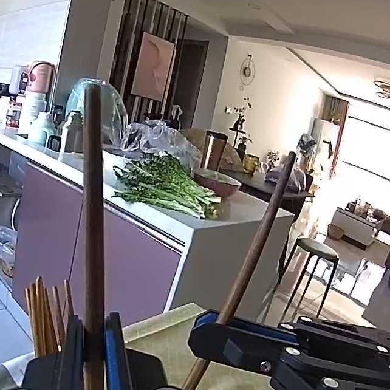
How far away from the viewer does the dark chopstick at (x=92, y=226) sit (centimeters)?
11.1cm
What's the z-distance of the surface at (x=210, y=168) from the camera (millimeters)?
1328mm
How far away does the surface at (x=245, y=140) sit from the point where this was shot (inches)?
197.2in
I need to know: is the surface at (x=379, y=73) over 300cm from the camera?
yes
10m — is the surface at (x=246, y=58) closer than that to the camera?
yes
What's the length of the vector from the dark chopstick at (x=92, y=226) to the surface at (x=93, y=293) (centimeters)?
2.1cm
